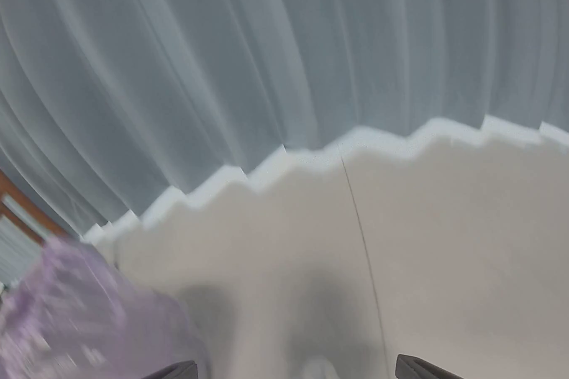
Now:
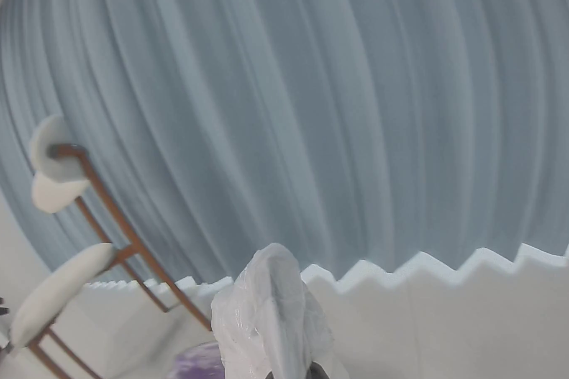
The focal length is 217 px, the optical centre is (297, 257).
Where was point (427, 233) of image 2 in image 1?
[360, 96]
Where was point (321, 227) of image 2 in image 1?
[209, 101]
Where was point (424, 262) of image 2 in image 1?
[363, 142]
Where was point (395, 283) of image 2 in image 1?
[327, 166]
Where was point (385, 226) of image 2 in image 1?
[297, 86]
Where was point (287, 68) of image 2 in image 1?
out of view
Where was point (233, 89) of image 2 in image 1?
out of view
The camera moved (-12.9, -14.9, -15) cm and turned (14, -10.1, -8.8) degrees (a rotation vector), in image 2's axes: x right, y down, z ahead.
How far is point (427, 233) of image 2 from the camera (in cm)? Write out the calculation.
Match in image 1: (360, 96)
Lens distortion: too large to triangulate
Depth by eye ~ 58.7 cm
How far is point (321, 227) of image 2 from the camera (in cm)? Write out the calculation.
Match in image 1: (209, 101)
Lens distortion: too large to triangulate
Depth by eye ~ 59.7 cm
